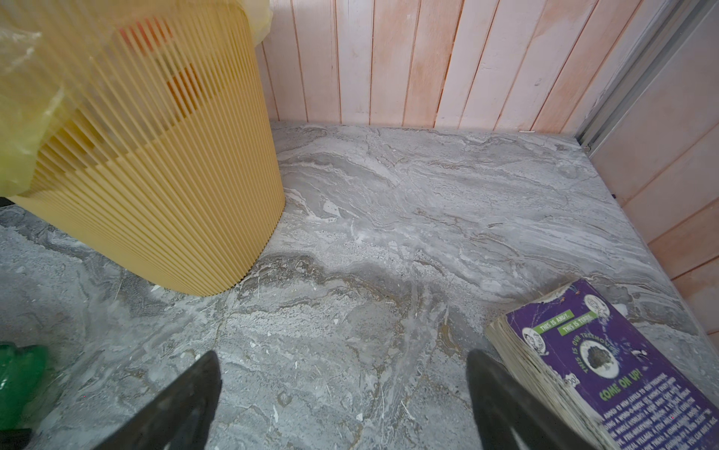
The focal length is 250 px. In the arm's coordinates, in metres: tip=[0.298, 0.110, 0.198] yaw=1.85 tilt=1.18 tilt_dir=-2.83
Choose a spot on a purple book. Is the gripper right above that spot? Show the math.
Purple book: at (607, 369)
Where the gripper would land: (355, 415)
Error right in the image ≈ 0.227 m
Error up in the image ≈ 0.025 m
Image right, in the arm's axes = (cos(yaw), sin(yaw)) = (cos(1.85), sin(1.85)) = (-0.276, 0.961)
Image up, in the arm's axes = (-sin(yaw), cos(yaw)) = (-0.961, -0.276)
Move = error right * image right + error up * image up = 0.227 * (-0.276, 0.961) + 0.025 * (-0.961, -0.276) = (-0.087, 0.211) m
New position = tip + move = (0.298, 0.110) + (-0.087, 0.211) = (0.211, 0.321) m
Distance to move = sqrt((-0.087)^2 + 0.211^2) = 0.228 m
Lined up (within 0.02 m)? 0.228 >= 0.02, so no
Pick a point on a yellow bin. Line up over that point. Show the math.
Yellow bin: at (155, 179)
Where the gripper would land: (355, 415)
Error right in the image ≈ -0.134 m
Error up in the image ≈ 0.118 m
Image right, in the arm's axes = (cos(yaw), sin(yaw)) = (cos(1.85), sin(1.85)) = (-0.276, 0.961)
Image up, in the arm's axes = (-sin(yaw), cos(yaw)) = (-0.961, -0.276)
Move = error right * image right + error up * image up = -0.134 * (-0.276, 0.961) + 0.118 * (-0.961, -0.276) = (-0.076, -0.161) m
New position = tip + move = (0.298, 0.110) + (-0.076, -0.161) = (0.222, -0.051) m
Distance to move = sqrt((-0.076)^2 + (-0.161)^2) = 0.178 m
Lined up before the move (within 0.02 m)? 0.178 >= 0.02, so no
